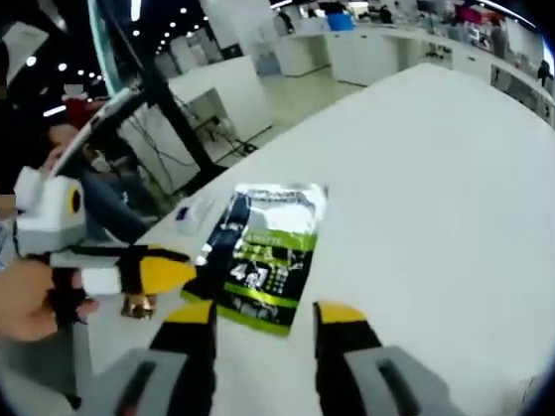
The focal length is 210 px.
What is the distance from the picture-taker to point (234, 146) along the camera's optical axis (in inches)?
70.24

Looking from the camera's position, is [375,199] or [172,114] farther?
[172,114]

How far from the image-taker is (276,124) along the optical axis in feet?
6.190

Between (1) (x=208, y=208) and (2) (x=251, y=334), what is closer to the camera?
(2) (x=251, y=334)

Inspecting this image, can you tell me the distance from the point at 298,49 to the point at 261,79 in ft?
3.246

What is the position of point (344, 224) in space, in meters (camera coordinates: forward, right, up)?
(0.188, 0.063, -0.016)

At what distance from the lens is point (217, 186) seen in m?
0.284

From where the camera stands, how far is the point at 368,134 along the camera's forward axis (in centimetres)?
26.8

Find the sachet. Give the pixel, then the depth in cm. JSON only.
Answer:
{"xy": [266, 251], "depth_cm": 19.2}

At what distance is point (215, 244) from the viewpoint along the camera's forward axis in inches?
8.43

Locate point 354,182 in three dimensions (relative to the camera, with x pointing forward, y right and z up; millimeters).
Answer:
(218, 86, 29)

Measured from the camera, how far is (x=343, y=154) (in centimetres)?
25.4

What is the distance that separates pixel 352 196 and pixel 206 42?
5323mm

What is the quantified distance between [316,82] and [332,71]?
59.8cm

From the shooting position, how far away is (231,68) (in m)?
1.395

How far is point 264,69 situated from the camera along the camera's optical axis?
336.1 centimetres

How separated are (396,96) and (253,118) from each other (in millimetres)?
1594

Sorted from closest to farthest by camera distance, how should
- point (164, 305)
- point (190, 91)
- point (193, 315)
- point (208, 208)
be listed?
point (193, 315), point (164, 305), point (208, 208), point (190, 91)
